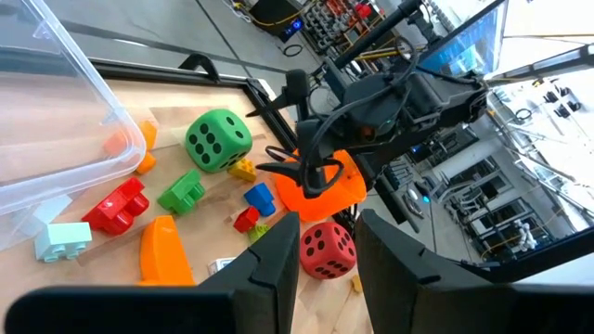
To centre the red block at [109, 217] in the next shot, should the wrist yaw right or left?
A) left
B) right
A)
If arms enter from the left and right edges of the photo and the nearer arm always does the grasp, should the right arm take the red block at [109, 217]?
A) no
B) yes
A)
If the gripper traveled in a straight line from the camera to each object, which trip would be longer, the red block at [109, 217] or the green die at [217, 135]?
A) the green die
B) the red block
A)
